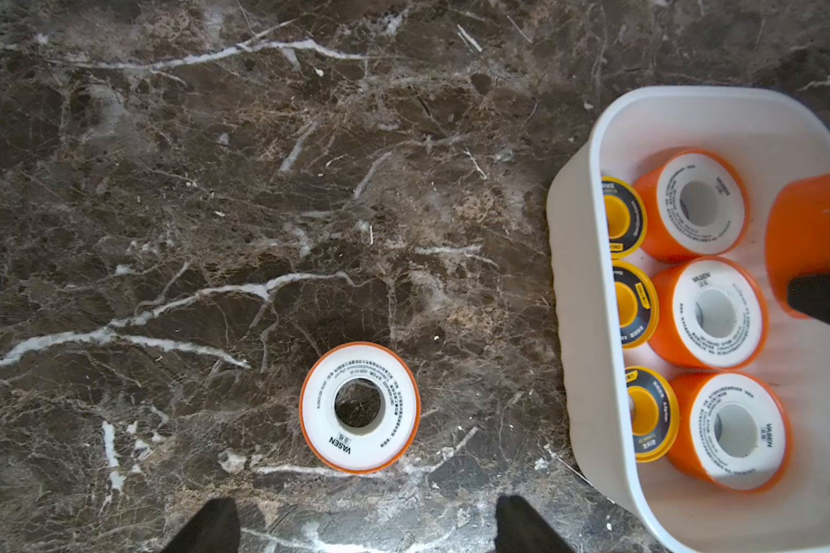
Prompt: With the camera held level facing south, which way from centre lies the sealing tape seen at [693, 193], east or west?
Response: west

Prompt: If the arm must grab whichever item is horizontally nearer the right edge of the image, which does it take, the white spool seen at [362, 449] or the sealing tape?
Response: the sealing tape

Prompt: If the photo were rotated 90 degrees clockwise, which would be further right: the white spool or the sealing tape?
Response: the sealing tape

Prompt: After mirroring the image top-to-bottom, which would appear higher, the sealing tape or the white spool?
Response: the white spool

